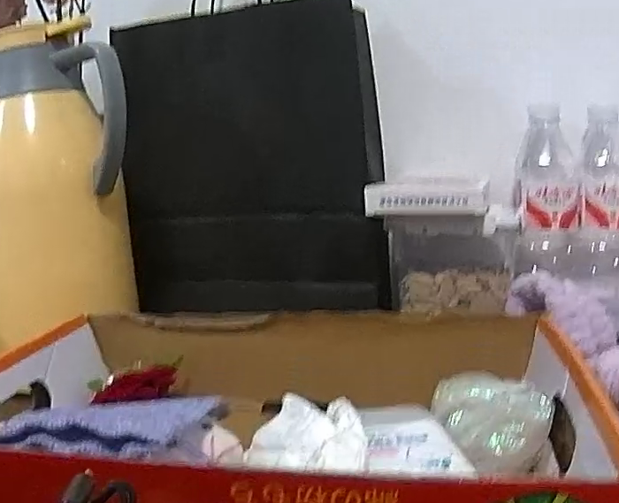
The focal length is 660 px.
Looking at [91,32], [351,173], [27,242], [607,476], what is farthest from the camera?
[91,32]

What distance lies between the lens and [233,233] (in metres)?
0.620

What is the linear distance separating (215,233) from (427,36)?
11.96 inches

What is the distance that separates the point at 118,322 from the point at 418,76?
40.2 cm

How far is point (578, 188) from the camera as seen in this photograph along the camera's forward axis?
1.981 ft

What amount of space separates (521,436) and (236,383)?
21.8cm

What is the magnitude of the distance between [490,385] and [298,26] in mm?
377

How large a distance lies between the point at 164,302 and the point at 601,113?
48.0cm

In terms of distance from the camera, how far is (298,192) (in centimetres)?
59.9

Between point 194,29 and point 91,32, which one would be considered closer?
point 194,29

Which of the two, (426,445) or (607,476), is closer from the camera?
(607,476)

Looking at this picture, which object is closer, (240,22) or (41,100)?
(41,100)

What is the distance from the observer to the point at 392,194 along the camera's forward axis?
1.743 ft

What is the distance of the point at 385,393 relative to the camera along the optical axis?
17.30 inches

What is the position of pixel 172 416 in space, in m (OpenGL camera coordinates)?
(-0.065, -0.079, -0.302)

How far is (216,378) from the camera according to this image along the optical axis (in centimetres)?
46.2

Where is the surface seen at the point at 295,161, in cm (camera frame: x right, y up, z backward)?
(-1.1, 8.2, -59.6)

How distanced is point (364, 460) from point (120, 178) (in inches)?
14.56

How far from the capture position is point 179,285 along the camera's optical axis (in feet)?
2.106

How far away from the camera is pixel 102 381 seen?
46.1 centimetres

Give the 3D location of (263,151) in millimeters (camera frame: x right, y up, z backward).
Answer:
(-40, 93, -605)

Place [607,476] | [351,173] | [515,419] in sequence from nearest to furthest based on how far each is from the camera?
[607,476] → [515,419] → [351,173]

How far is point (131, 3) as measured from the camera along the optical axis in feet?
2.368
